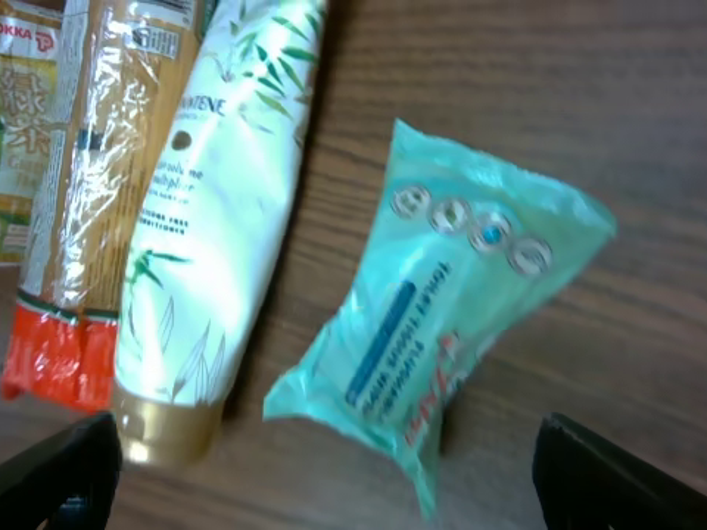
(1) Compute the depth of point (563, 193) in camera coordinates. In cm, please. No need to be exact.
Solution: 17
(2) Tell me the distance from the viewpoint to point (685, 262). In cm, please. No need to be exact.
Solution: 17
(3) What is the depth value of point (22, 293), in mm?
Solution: 209
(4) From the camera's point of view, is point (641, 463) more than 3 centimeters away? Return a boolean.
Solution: True
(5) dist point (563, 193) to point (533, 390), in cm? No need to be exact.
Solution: 7
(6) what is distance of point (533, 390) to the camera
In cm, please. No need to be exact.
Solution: 19
